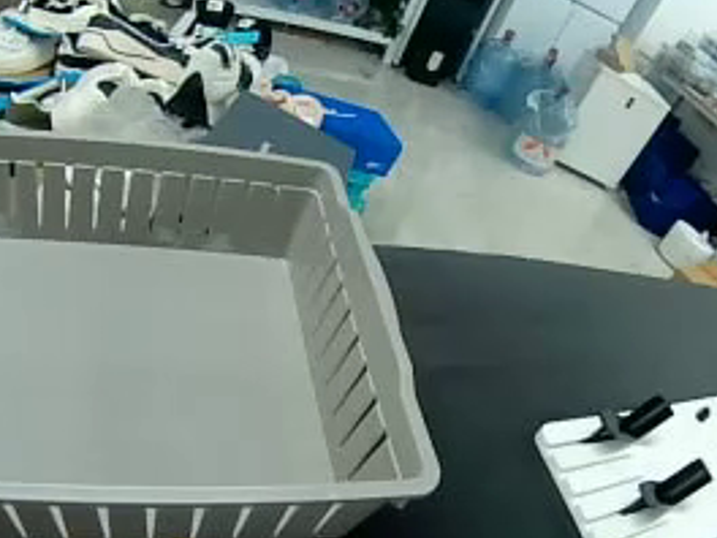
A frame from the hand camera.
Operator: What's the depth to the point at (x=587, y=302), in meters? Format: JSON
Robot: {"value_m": 0.531}
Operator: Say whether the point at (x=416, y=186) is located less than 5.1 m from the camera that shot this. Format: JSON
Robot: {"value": true}
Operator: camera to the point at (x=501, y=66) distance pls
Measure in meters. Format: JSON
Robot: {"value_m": 3.044}
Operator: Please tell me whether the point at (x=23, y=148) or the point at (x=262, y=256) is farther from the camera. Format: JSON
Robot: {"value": "point at (x=262, y=256)"}
